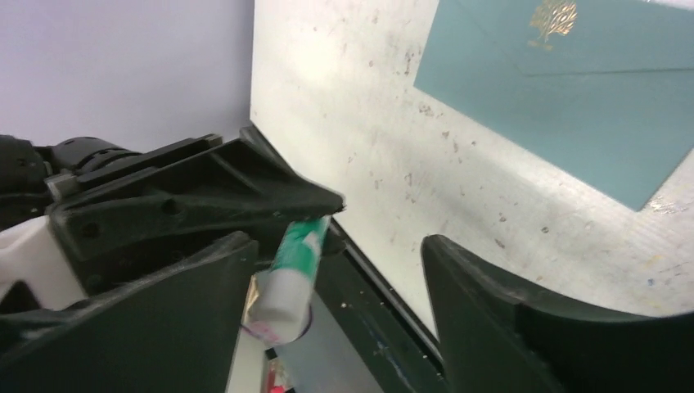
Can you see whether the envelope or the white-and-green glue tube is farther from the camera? The envelope.
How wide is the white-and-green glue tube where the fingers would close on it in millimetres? 20 mm.
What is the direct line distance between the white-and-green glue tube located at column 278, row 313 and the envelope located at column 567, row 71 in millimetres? 250 mm.
